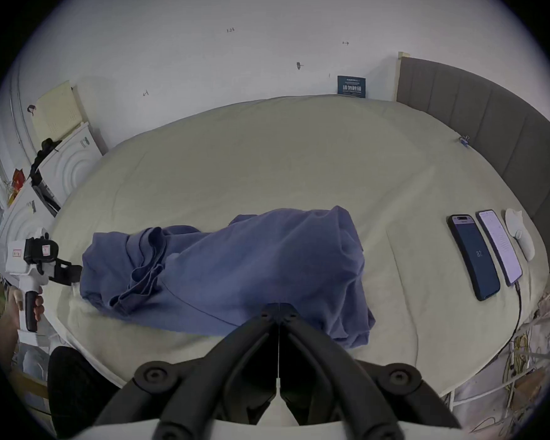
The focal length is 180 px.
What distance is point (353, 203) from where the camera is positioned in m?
0.244

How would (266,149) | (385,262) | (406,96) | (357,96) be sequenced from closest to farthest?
1. (385,262)
2. (266,149)
3. (406,96)
4. (357,96)

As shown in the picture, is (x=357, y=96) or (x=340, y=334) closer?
(x=340, y=334)

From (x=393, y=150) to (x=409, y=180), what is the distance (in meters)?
0.111

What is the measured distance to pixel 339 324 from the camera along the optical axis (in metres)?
0.106

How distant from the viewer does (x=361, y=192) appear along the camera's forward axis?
0.254m

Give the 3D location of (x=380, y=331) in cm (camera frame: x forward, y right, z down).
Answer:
(13.2, 10.5, 11.0)

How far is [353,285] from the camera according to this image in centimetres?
10.9

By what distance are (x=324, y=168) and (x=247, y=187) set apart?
0.461 ft

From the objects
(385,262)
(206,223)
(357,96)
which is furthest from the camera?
(357,96)

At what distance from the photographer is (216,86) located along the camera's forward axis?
814 mm

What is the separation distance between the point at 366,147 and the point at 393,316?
345 mm

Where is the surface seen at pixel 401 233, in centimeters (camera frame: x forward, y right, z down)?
(20.0, 17.1, 1.7)

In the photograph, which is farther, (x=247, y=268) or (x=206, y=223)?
(x=206, y=223)

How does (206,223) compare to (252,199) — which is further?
(252,199)

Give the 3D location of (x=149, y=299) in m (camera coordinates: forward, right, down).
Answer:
(0.145, -0.135, 0.083)

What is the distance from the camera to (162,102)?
0.843 meters

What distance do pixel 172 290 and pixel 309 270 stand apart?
5.07 inches

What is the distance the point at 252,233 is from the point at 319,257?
5.5cm

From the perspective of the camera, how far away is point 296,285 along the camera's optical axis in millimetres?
111

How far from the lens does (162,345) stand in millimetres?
145

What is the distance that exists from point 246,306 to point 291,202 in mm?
173

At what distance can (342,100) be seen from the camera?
689 millimetres
